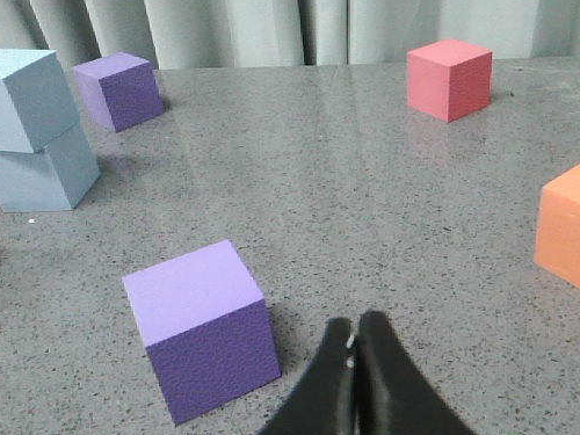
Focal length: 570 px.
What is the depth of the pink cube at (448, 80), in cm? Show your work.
Physical size ~ 8.4 cm
Endpoints: (407, 80), (490, 80)
Apparent size = 490 - 407 = 83 px
Distance from the camera = focal length * physical size / apparent size = 570 * 8.4 / 83 = 57.7 cm
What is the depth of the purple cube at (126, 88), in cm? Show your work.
Physical size ~ 7.8 cm
Endpoints: (83, 102), (154, 80)
Apparent size = sqrt((154 - 83)**2 + (102 - 80)**2) = 74 px
Distance from the camera = focal length * physical size / apparent size = 570 * 7.8 / 74 = 60.1 cm
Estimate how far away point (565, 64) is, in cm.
68.9
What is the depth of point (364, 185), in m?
0.49
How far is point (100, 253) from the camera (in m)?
0.43
